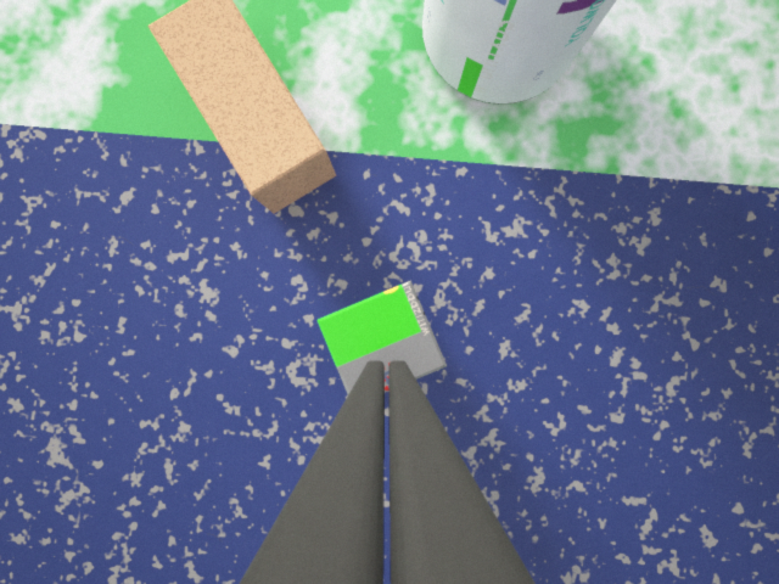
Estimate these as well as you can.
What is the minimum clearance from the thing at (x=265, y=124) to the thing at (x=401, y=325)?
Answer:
2 inches
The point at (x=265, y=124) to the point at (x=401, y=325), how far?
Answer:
4 inches
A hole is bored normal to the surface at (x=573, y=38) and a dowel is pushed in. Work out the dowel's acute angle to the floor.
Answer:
1°
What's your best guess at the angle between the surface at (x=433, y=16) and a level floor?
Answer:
90°
